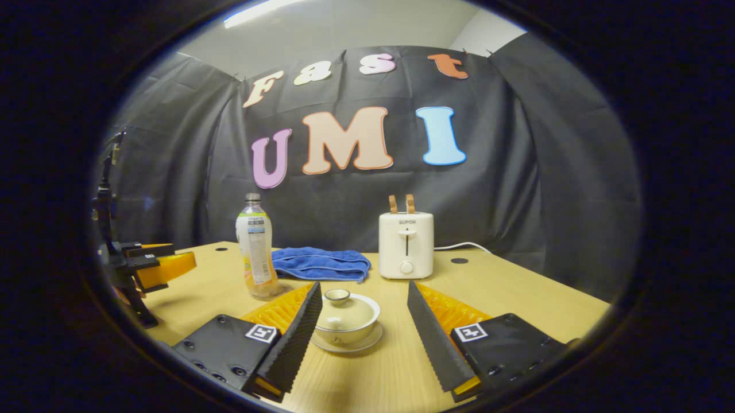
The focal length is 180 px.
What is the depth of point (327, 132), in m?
0.791
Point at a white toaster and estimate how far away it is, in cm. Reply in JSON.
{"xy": [404, 228], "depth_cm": 40.7}
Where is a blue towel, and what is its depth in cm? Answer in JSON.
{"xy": [307, 263], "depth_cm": 45.4}
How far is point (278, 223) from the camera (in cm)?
85.2
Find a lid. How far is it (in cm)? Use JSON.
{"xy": [348, 311], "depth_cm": 17.3}
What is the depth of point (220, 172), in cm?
89.8
